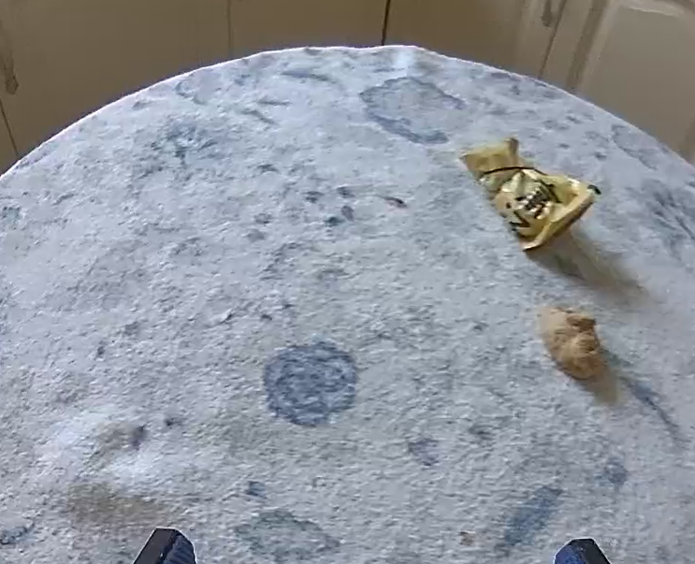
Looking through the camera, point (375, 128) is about 0.397 m away.
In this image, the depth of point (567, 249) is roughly 0.339 m.
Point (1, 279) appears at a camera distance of 0.279 m.
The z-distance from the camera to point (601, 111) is 0.458 m.
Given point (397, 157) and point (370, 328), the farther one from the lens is point (397, 157).
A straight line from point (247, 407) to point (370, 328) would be 0.074 m long.
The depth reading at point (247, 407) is 0.252 m.
